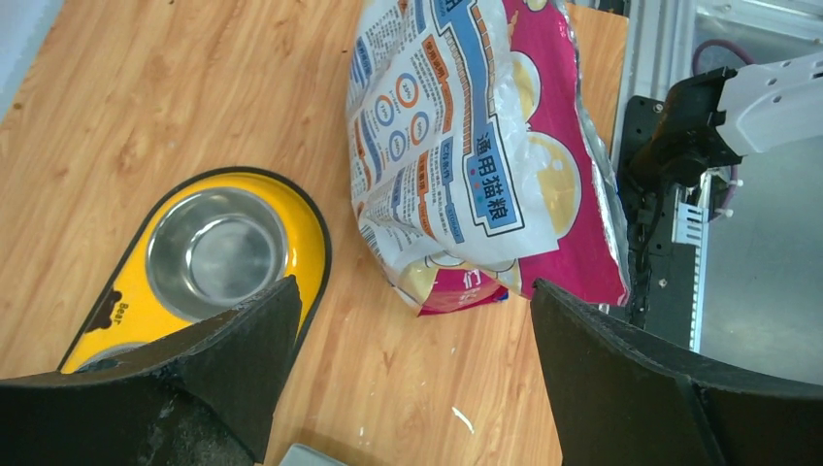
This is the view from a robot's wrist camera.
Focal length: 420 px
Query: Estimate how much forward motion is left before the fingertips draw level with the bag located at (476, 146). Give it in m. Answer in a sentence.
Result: The along-axis distance from the fingertips to the bag located at (476, 146) works out to 0.116 meters.
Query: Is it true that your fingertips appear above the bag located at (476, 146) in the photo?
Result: No.
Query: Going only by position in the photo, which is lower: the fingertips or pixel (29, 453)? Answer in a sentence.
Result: Pixel (29, 453) is lower in the photo.
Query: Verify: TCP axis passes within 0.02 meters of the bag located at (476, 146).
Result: no
